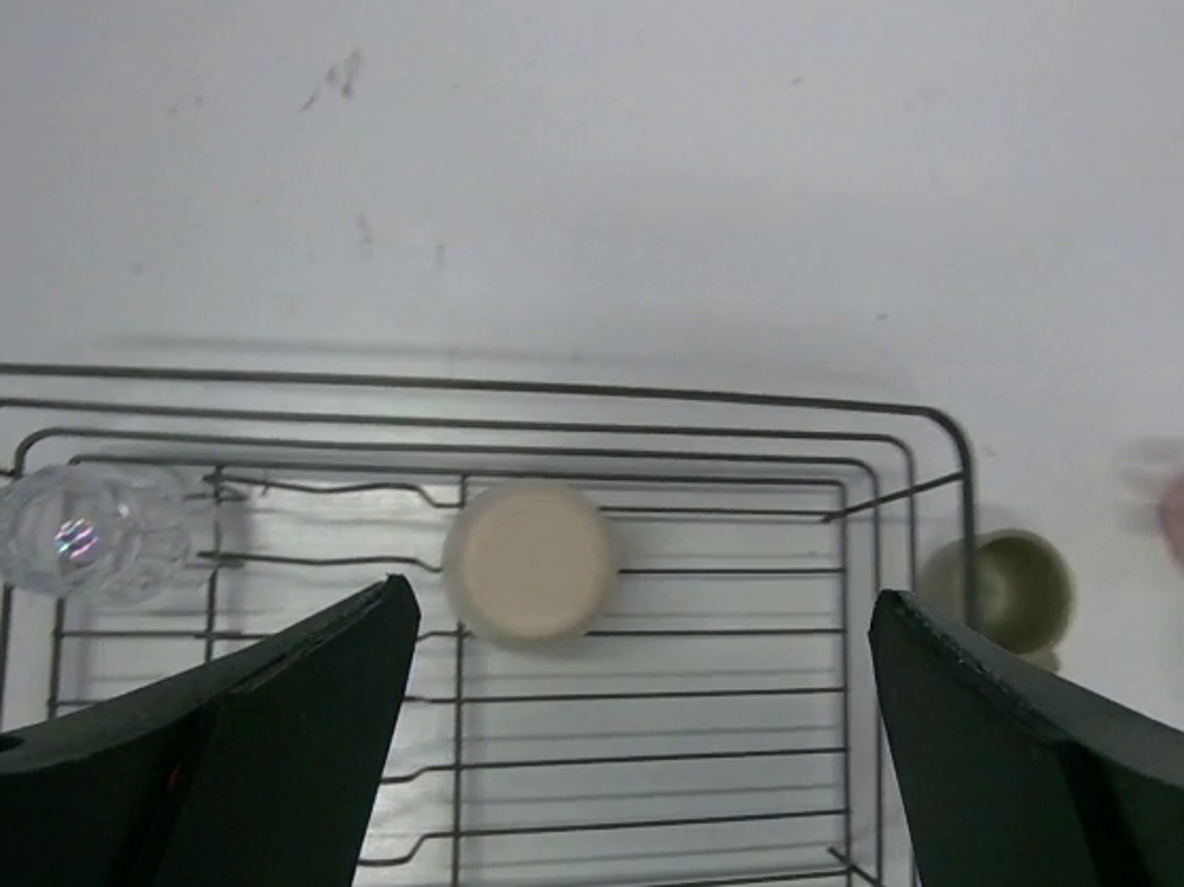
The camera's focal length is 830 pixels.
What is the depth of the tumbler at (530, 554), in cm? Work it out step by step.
Actual span ≈ 5.9 cm
Opposite edges: (530, 481), (530, 648)
Span in the image = 648 - 481 = 167 px
Distance from the camera = focal length × actual span / span in the image = 830 × 5.9 / 167 = 29.3 cm
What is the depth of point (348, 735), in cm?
12.0
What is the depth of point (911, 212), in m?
0.48
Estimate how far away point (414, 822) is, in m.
0.40
